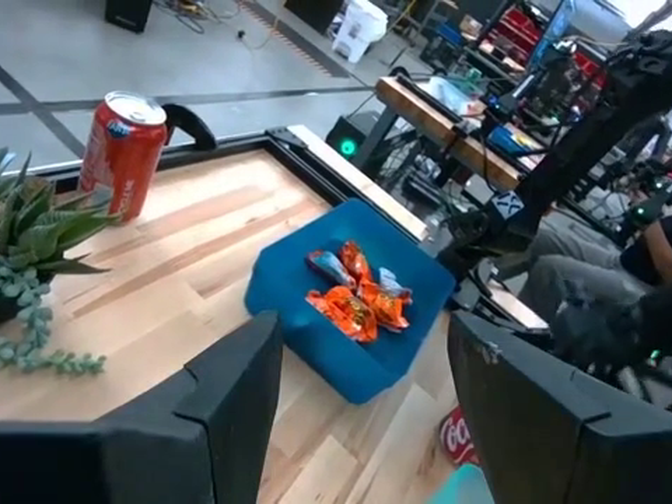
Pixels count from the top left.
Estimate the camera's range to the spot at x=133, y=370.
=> 14.4 in from the camera.
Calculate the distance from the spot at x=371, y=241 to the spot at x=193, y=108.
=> Roughly 92.4 in.
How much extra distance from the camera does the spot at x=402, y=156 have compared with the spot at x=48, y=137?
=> I'd say 41.1 in.
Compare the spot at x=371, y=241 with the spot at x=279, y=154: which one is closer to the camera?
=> That would be the spot at x=371, y=241.
